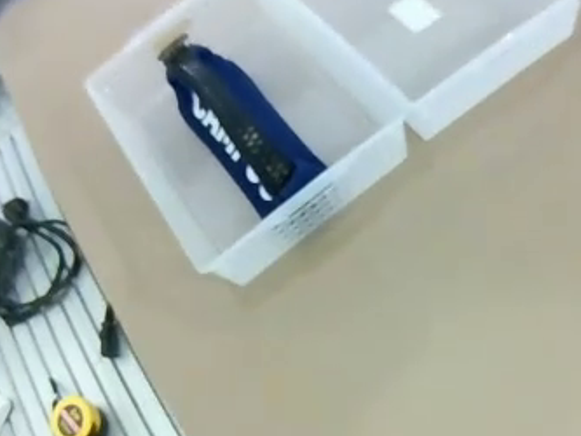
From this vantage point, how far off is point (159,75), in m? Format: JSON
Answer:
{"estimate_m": 0.688}
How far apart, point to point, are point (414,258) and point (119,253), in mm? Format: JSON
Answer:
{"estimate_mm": 301}
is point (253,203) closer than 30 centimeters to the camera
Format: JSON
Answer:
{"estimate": false}
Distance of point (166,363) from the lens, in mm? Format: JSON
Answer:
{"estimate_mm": 565}
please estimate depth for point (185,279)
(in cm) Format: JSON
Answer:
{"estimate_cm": 59.5}
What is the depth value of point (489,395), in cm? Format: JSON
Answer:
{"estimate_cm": 45.7}
